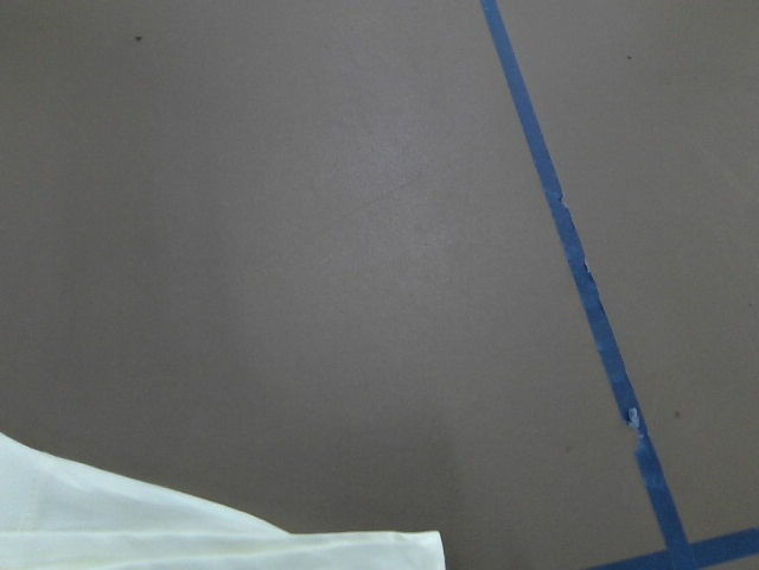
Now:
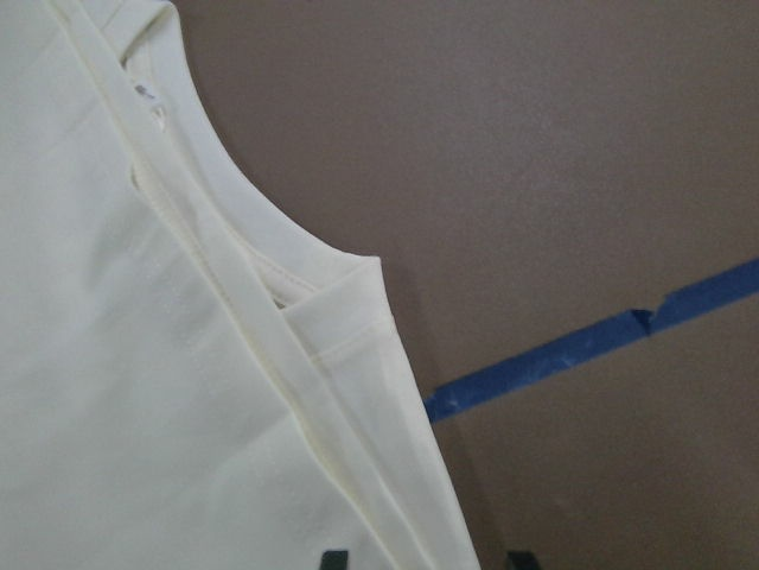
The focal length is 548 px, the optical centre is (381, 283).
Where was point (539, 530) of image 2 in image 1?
out of view
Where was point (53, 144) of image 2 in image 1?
out of view
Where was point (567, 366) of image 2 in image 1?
out of view
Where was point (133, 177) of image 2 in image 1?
out of view
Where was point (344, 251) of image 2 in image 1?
out of view
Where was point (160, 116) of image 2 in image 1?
out of view
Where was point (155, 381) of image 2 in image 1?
out of view
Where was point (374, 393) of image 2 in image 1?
out of view
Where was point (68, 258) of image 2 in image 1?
out of view
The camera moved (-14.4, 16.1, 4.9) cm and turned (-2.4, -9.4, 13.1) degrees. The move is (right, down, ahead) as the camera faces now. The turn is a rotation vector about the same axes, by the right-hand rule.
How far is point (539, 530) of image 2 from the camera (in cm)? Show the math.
Same point in image 1: out of view, so can't triangulate
Estimated depth ≈ 15.7 cm
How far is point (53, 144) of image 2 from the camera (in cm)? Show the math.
Same point in image 1: out of view, so can't triangulate
Estimated depth ≈ 24.5 cm
